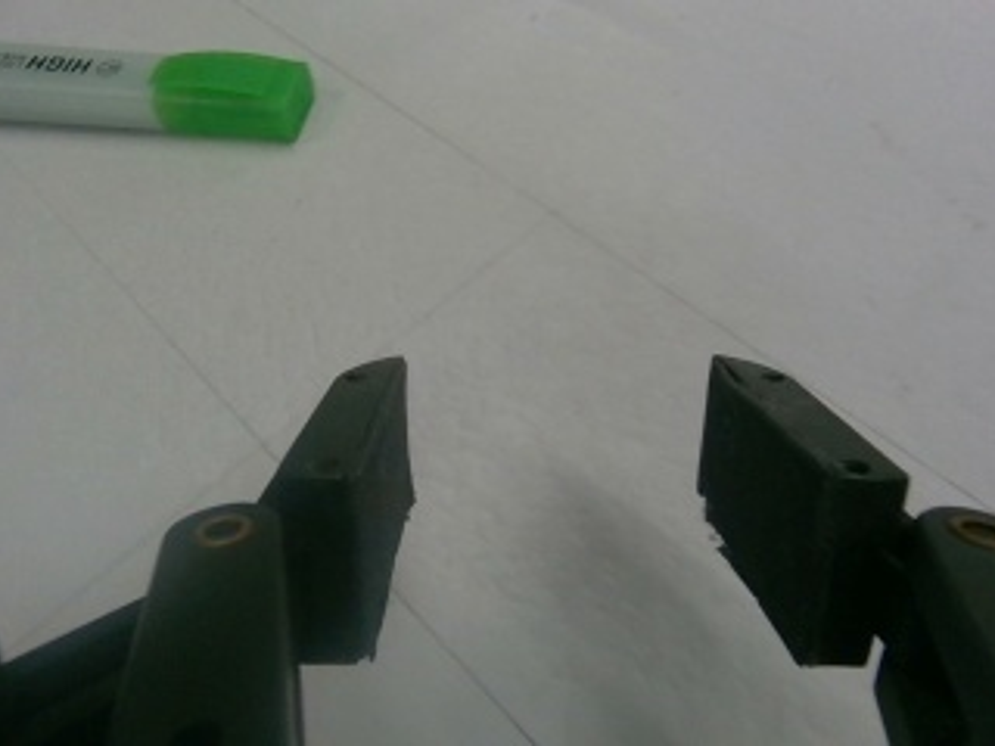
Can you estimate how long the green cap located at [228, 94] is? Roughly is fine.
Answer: Looks like 0.04 m.
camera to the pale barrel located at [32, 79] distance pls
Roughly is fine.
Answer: Its depth is about 0.19 m.
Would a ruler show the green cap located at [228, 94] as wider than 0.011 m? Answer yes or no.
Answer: Yes
